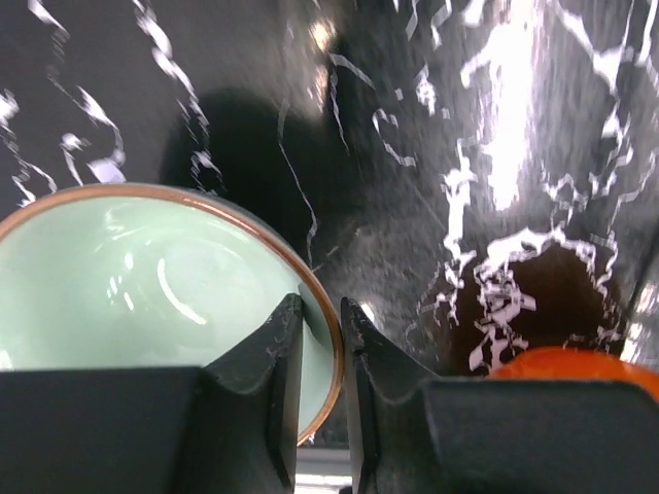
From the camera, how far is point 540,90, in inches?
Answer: About 5.2 inches
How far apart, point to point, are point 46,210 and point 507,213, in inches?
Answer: About 6.4 inches
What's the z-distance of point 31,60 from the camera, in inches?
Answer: About 5.8 inches
